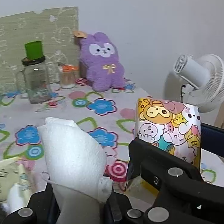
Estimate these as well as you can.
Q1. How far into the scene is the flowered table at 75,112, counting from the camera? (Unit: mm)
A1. 501

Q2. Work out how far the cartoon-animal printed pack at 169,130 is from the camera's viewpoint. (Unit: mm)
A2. 124

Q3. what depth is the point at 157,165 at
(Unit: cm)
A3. 9.4

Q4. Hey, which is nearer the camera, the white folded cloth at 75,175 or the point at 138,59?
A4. white folded cloth at 75,175

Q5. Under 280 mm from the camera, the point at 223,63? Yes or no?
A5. no

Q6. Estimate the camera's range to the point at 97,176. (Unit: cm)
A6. 8.5

